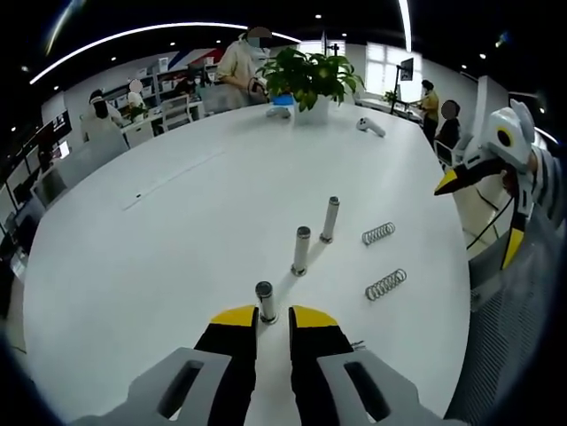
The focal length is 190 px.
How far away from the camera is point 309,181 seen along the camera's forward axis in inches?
12.82

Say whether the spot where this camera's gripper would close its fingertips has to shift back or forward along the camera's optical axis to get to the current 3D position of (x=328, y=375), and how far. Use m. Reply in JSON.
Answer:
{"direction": "back", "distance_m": 0.067}

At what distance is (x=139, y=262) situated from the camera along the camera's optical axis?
194mm

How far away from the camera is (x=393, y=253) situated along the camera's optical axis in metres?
0.20

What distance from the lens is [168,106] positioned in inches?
80.85

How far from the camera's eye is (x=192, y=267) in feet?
0.64

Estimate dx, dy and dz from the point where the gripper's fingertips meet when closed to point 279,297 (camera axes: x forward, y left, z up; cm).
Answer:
(5.3, 0.3, -1.5)

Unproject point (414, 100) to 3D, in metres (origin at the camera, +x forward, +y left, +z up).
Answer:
(1.823, -2.043, 1.811)

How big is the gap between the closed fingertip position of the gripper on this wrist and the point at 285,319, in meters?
0.05

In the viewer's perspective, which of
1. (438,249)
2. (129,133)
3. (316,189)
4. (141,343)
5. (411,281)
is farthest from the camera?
(129,133)

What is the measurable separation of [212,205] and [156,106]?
566.0 centimetres

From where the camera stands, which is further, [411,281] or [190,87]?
[190,87]

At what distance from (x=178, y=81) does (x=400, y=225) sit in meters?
5.76

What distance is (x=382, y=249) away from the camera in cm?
20.7

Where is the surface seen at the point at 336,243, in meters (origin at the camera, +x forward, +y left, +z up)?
(0.217, -0.069, -0.027)

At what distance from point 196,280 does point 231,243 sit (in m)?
0.06

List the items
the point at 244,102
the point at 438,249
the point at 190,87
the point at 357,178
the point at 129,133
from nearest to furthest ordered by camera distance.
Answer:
the point at 438,249, the point at 357,178, the point at 244,102, the point at 129,133, the point at 190,87

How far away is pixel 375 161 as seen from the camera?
0.41m

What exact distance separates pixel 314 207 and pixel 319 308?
15.2cm

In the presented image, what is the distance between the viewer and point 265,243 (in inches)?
8.68

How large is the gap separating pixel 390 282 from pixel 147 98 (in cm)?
596.1

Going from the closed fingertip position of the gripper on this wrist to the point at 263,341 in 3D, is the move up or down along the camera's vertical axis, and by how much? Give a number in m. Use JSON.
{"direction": "down", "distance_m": 0.044}

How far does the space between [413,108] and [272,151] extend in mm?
3434

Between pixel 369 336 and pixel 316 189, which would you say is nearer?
pixel 369 336

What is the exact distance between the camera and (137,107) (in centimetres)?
205.2

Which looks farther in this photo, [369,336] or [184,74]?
[184,74]

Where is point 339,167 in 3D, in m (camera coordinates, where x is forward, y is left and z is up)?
(0.371, -0.129, 0.113)
